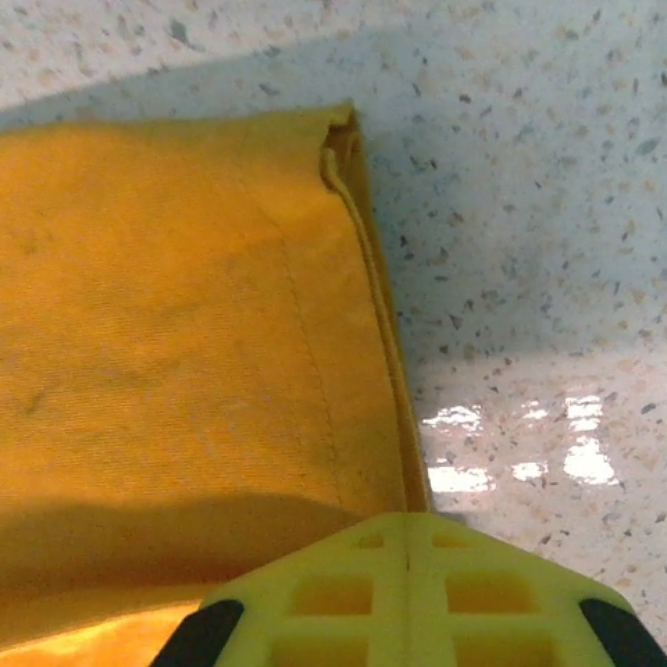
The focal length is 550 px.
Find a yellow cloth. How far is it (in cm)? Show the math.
Pixel: (181, 396)
Edge pixels: (159, 122), (192, 604)
Span in pixels = sqrt((192 - 159)^2 + (604 - 122)^2) = 483 px
Physical span ≈ 10.9 cm
Distance from the camera = focal length * physical span / span in pixels = 550 * 10.9 / 483 = 12.4 cm
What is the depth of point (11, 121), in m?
0.12
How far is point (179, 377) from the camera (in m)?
0.12
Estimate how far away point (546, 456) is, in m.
0.13
